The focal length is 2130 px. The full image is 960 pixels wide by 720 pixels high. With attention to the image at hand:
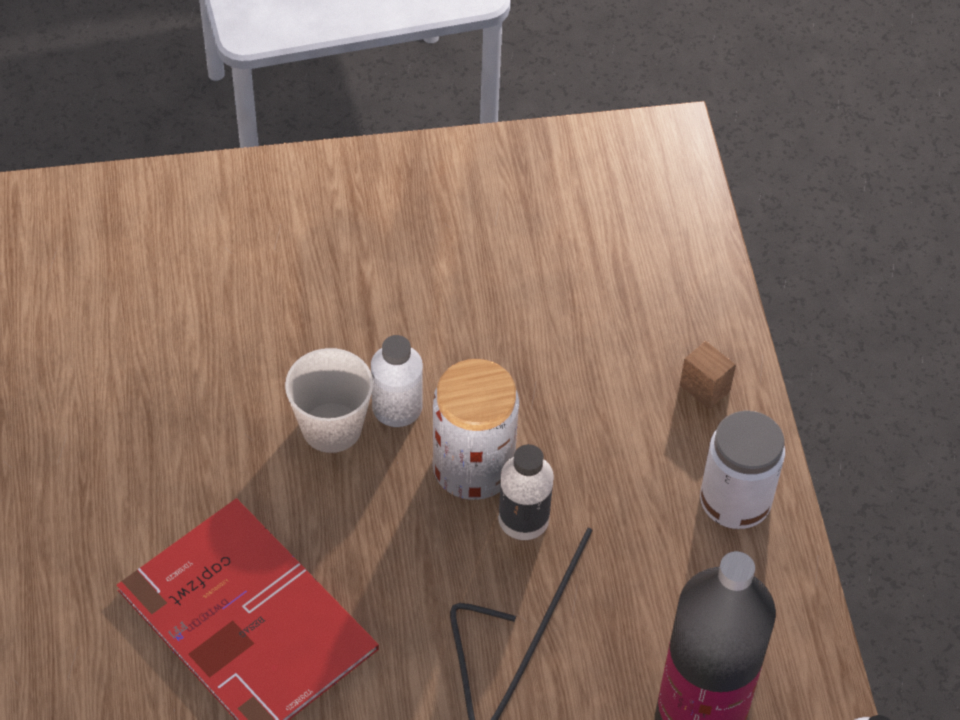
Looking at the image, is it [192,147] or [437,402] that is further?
[192,147]

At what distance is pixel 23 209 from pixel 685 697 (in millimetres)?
983

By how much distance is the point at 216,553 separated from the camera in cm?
217.8

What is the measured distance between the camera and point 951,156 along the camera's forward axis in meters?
3.59

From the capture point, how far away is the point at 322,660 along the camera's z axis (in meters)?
2.11

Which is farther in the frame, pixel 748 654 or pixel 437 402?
pixel 437 402

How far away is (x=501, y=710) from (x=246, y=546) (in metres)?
0.32

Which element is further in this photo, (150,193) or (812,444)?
(812,444)

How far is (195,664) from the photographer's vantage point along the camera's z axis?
2.11 meters

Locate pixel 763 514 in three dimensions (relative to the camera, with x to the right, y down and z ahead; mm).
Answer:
(295, 161, 2210)

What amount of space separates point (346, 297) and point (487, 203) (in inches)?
8.27

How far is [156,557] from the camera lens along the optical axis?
85.57 inches

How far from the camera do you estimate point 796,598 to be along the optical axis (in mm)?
2178

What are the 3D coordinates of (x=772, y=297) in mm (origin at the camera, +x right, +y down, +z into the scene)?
(470, -100, 3415)

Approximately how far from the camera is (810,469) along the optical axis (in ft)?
10.60

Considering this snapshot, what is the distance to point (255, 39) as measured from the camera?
10.121 feet

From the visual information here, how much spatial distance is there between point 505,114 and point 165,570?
5.349ft

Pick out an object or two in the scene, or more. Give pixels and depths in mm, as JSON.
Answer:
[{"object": "block", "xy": [707, 374], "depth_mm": 2270}]
